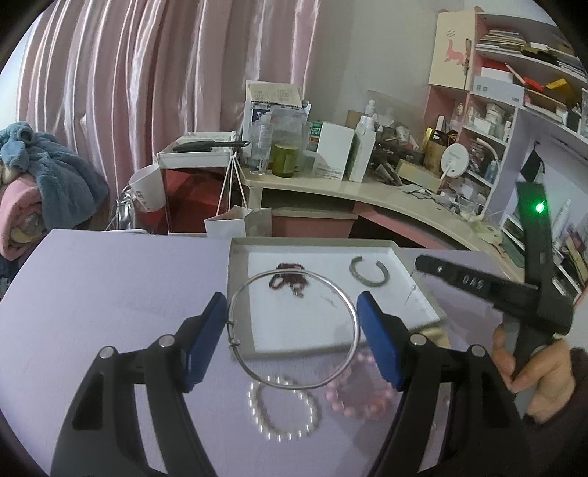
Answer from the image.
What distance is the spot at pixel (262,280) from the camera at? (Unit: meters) It's 0.310 m away.
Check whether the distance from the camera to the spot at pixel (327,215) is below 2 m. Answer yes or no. yes
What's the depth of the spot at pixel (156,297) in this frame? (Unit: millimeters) That's 249 mm.
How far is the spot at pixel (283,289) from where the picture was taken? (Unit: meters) Maybe 0.303 m.
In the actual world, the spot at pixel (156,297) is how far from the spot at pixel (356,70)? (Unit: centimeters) I get 112.0 cm.
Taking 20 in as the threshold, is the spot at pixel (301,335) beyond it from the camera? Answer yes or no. no
